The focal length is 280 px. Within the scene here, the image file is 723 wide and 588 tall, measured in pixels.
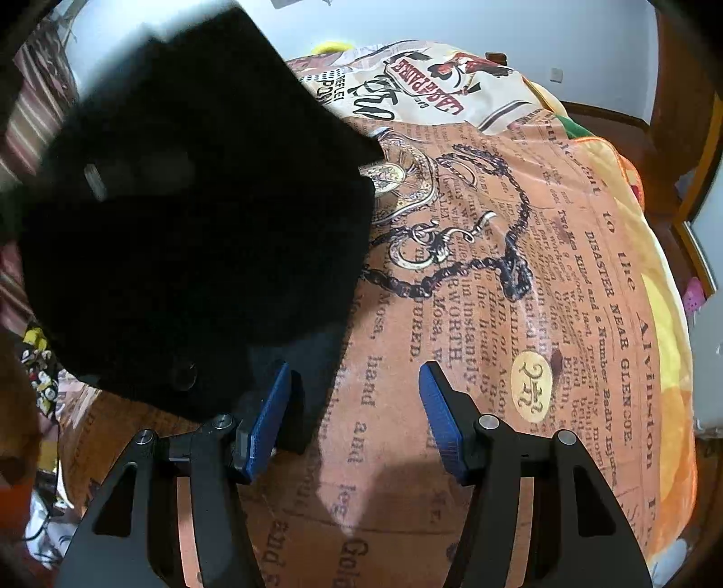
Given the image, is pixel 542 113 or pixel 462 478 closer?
pixel 462 478

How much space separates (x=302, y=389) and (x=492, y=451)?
8.6 centimetres

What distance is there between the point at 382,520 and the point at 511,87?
493mm

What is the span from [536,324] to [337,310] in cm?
12.0

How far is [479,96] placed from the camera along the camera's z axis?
29.1 centimetres

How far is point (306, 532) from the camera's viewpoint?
0.257 ft

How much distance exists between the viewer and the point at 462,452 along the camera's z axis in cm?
6.6

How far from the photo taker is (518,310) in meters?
0.151

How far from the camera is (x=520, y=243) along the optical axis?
167 mm

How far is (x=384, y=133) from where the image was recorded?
265 mm

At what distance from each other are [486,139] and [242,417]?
1.134 ft

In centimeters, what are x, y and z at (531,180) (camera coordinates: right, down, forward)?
(17.7, -12.1, 21.9)

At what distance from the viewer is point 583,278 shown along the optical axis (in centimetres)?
16.2

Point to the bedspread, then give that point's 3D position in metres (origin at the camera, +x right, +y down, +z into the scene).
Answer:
[519,294], at (0.104, -0.004, 0.154)

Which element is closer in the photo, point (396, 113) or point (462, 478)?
point (462, 478)

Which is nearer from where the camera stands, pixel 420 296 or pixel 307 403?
pixel 307 403

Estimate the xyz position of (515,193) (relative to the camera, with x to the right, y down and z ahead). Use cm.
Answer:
(15.0, -10.0, 21.4)

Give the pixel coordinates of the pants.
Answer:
[194,235]

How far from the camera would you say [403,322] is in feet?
0.478
